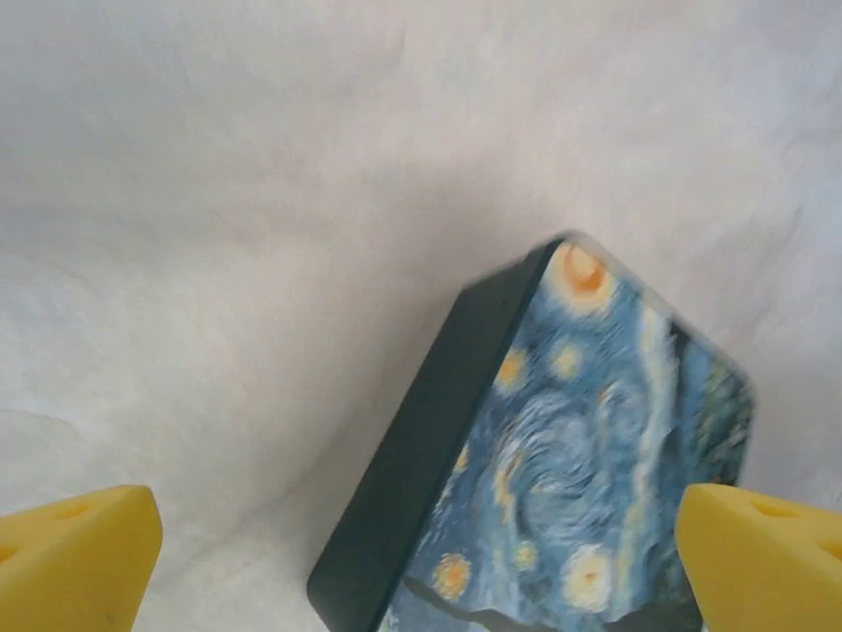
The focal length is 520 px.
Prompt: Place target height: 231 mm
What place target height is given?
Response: The place target height is 231 mm.

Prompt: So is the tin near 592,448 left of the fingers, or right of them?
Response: Should be right.

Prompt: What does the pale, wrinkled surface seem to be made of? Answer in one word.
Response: Fabric

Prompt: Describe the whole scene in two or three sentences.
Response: A box-like item with dark sides and a swirling blue and yellow night-sky painting on its top lies on a pale, slightly wrinkled surface. It sits toward the lower right and runs past the bottom edge of the photo. Two yellow gripper fingers show at the lower left and lower right.

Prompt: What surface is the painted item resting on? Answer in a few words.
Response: A pale, wrinkled cloth-like surface

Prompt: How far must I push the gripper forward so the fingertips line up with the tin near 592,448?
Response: Approx. 8.0 cm.

